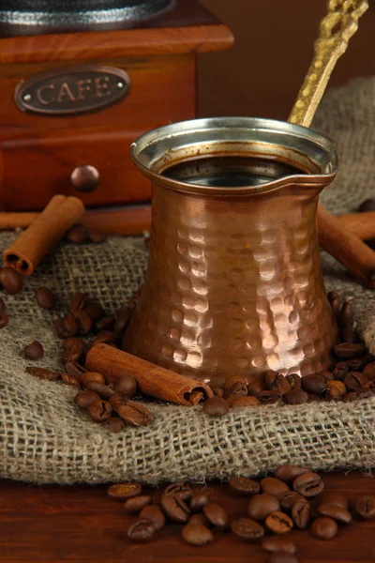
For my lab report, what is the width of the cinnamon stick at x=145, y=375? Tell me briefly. About 1.0 cm.
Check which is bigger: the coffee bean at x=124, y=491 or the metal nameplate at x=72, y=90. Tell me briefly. Larger one: the metal nameplate.
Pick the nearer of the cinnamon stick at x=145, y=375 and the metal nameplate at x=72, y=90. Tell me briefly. The cinnamon stick is nearer the lens.
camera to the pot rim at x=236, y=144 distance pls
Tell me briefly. I'd estimate 55.8 cm.
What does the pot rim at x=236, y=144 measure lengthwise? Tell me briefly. 7.7 cm end to end.
